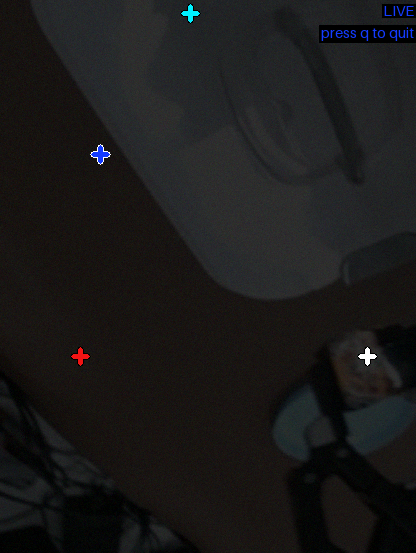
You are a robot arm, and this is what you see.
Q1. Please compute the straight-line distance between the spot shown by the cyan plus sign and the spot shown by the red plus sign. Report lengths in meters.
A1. 0.496

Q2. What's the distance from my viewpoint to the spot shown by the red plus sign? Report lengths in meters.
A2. 0.869

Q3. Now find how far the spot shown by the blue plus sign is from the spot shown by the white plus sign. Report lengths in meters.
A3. 0.362

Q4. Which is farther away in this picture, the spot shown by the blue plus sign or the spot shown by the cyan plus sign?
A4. spot shown by the blue plus sign

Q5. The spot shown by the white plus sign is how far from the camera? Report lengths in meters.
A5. 0.399

